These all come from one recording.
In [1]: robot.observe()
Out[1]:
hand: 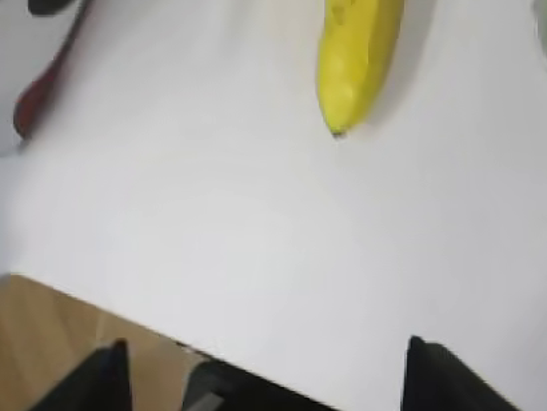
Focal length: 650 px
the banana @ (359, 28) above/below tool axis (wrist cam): 4.1 cm up.
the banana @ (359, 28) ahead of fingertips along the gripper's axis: 21.5 cm.
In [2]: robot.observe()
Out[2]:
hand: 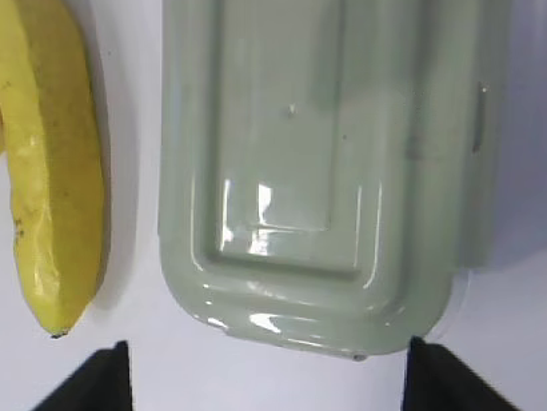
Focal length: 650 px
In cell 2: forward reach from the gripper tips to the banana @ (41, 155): 16.7 cm.
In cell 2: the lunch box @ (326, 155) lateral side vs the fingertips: Right.
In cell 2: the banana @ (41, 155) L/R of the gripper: Left.
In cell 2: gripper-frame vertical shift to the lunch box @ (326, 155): 2.0 cm up.
